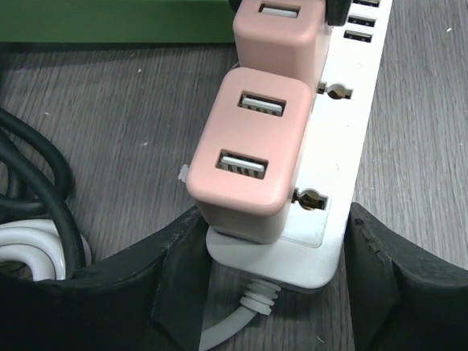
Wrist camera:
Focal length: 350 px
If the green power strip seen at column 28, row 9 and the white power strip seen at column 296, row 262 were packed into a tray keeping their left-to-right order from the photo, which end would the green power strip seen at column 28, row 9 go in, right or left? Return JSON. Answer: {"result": "left"}
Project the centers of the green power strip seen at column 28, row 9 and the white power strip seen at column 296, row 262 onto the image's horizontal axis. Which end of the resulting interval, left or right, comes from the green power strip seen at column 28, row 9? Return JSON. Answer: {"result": "left"}
